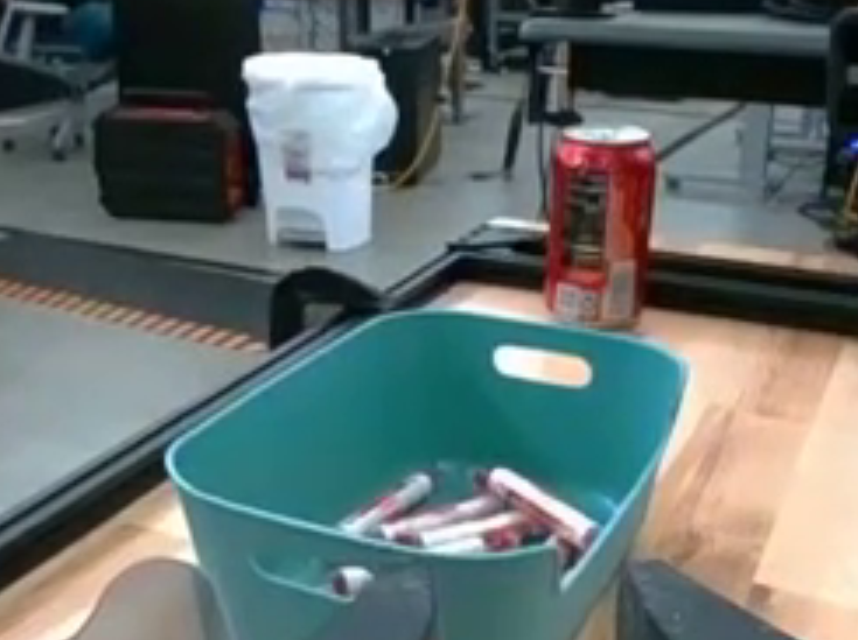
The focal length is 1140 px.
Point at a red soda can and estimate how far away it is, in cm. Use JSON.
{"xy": [607, 155], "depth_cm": 68.8}
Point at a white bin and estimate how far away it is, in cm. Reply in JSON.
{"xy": [320, 103], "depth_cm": 384.3}
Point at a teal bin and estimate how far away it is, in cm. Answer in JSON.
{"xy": [411, 400], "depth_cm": 52.7}
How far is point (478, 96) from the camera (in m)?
5.88
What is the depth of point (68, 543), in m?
0.49
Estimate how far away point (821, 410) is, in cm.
61.9
